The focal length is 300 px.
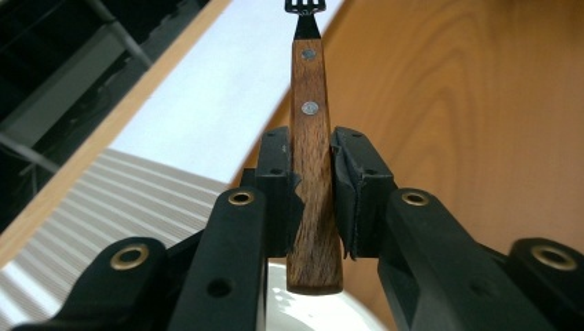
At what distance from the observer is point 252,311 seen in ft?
0.155

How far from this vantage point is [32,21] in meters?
1.360

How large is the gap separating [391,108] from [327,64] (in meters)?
0.098

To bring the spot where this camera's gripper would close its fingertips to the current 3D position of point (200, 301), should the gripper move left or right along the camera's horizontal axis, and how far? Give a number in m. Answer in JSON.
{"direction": "left", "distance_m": 0.026}

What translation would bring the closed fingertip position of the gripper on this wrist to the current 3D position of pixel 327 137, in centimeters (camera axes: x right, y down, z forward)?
(0.3, -1.7, 0.3)

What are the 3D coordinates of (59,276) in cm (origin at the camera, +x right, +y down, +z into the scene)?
(-21.5, 10.4, 27.6)

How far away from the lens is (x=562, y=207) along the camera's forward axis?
0.562ft

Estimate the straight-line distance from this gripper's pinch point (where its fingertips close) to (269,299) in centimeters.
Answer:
9.5

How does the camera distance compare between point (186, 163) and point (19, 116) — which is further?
point (19, 116)

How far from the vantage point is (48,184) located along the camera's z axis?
40.3cm

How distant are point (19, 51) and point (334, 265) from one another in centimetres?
189.8

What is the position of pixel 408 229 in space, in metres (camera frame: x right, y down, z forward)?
(0.026, 0.014, 0.065)

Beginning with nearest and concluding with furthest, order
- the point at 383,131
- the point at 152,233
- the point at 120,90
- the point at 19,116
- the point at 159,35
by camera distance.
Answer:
1. the point at 383,131
2. the point at 152,233
3. the point at 19,116
4. the point at 120,90
5. the point at 159,35

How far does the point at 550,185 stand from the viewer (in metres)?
0.180

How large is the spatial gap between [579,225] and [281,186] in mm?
183

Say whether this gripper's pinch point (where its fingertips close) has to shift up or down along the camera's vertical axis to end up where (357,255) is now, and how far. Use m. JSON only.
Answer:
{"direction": "down", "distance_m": 0.020}

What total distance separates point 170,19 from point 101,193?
213.0cm

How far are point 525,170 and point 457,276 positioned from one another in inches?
7.18

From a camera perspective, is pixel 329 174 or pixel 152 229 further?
pixel 152 229

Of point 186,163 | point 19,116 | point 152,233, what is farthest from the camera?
point 19,116

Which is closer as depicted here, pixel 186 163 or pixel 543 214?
pixel 543 214

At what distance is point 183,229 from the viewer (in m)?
0.259

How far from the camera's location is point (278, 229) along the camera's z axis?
0.282 ft

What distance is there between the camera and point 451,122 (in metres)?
0.227

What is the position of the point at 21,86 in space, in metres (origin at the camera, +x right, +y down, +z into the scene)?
(-1.300, -0.379, 1.429)

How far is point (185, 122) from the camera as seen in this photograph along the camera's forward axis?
13.80 inches

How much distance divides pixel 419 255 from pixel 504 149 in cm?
18.7
